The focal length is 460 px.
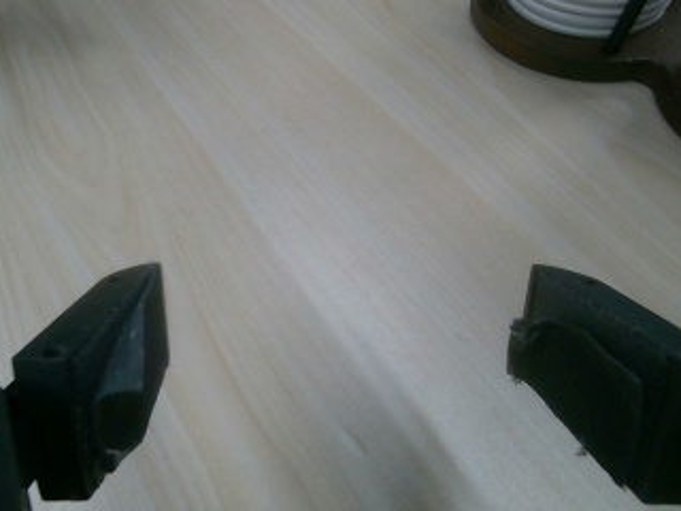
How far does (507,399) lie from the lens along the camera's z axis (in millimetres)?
148

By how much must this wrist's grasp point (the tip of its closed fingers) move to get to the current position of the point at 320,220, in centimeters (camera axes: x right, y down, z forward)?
(-0.7, -2.0, 7.2)

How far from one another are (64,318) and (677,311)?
18.3cm

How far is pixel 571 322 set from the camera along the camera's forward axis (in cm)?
8.5

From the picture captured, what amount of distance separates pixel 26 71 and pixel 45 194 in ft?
0.312

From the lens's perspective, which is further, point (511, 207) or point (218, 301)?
point (511, 207)

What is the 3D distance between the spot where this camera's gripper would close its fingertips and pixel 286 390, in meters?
0.054

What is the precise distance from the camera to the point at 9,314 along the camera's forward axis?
0.161 meters

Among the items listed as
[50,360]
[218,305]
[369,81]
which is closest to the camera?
[50,360]

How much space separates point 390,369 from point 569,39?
18.0 centimetres

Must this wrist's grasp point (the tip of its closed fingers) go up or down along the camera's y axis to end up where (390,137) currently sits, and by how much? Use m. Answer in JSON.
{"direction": "up", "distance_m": 0.059}

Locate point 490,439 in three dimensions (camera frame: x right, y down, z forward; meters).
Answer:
(0.044, 0.055, 0.142)

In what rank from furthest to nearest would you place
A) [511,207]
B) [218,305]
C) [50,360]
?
[511,207] → [218,305] → [50,360]

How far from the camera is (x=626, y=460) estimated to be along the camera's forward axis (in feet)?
0.241

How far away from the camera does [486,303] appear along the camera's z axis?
0.166 metres

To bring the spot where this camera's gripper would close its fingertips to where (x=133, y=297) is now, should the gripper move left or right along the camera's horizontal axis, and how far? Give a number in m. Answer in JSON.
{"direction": "left", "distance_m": 0.035}

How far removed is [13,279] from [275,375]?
111mm

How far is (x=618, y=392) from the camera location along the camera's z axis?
7.4cm

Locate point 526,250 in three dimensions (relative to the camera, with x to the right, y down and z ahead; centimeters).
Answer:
(6.9, -0.2, 17.8)

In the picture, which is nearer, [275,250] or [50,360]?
[50,360]

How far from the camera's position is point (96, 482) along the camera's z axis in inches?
2.60

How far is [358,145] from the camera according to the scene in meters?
0.206

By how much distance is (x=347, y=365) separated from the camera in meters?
0.153

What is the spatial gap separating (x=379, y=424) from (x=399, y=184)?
97 millimetres

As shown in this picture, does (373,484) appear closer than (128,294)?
No

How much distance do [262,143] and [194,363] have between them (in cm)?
10.3

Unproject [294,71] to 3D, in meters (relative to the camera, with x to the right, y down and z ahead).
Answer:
(-0.023, -0.093, 0.233)
